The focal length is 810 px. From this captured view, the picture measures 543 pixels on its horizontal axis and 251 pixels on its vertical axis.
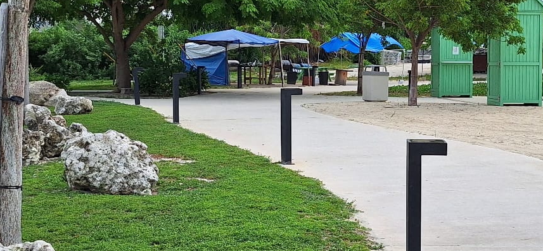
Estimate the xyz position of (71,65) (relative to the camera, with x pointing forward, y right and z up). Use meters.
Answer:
(34.48, -8.41, 2.55)

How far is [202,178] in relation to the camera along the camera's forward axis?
854 centimetres

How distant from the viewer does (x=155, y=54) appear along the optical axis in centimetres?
2840

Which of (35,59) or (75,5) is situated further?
(35,59)

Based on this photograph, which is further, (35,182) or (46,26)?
(46,26)

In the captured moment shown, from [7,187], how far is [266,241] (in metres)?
1.74

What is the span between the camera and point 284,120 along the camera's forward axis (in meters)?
9.79

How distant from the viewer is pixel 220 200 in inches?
281

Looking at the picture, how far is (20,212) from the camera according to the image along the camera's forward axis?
5299 millimetres

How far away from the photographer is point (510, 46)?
2202 cm

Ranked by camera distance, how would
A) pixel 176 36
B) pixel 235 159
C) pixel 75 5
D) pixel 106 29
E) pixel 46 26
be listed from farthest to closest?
pixel 46 26, pixel 176 36, pixel 106 29, pixel 75 5, pixel 235 159

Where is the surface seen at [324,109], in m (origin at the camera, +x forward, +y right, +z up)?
(19.61, 1.29, 0.40)

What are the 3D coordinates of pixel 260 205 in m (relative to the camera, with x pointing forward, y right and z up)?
(6.96, -0.09, -0.67)

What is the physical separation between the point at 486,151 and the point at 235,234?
6015 millimetres

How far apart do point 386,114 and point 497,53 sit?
566 centimetres

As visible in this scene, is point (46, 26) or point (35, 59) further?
point (46, 26)

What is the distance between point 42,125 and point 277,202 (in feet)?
13.8

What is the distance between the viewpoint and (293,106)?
20.6 metres

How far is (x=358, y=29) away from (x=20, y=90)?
62.6 ft

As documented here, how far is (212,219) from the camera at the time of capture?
6369mm

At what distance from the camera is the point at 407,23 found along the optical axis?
20167mm

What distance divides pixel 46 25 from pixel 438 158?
38.1m

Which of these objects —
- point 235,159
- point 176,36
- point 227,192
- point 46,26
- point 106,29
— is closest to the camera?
point 227,192
